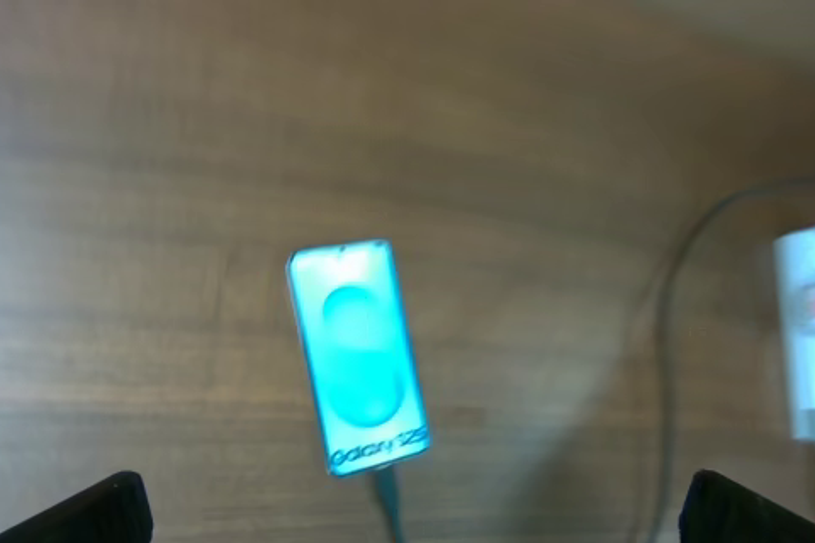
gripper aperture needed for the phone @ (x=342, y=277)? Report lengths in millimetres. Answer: roughly 68 mm
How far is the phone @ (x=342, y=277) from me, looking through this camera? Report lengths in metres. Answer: roughly 0.363 m
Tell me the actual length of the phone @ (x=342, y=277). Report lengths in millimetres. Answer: roughly 146 mm
